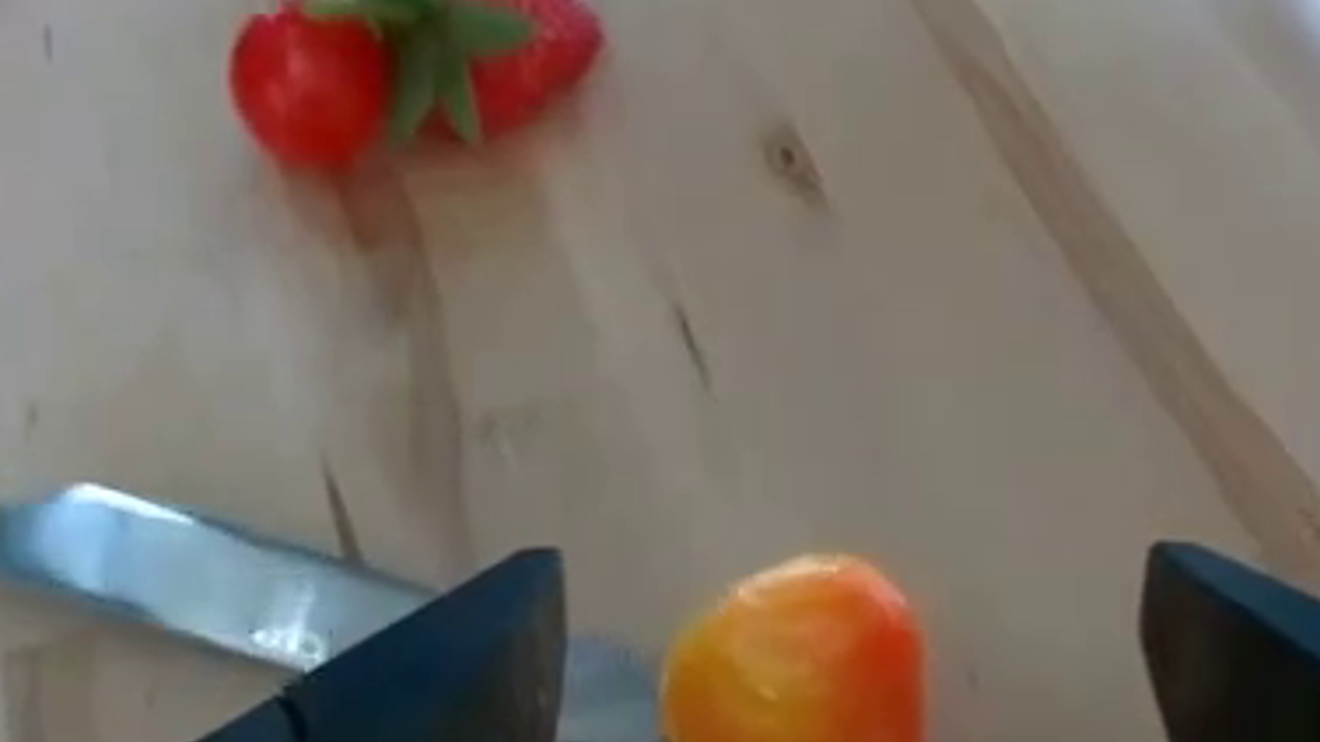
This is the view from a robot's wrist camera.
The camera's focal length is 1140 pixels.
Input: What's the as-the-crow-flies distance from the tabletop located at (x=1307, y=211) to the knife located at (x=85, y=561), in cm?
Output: ~19.6cm
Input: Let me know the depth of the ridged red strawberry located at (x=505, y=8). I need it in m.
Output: ~0.169m
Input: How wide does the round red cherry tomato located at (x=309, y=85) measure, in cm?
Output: ~2.4cm
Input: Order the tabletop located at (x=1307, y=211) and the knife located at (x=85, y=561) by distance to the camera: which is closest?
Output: The knife
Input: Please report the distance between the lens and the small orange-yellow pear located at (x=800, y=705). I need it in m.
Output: ~0.124m
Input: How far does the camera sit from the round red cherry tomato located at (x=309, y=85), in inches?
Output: ~6.7in
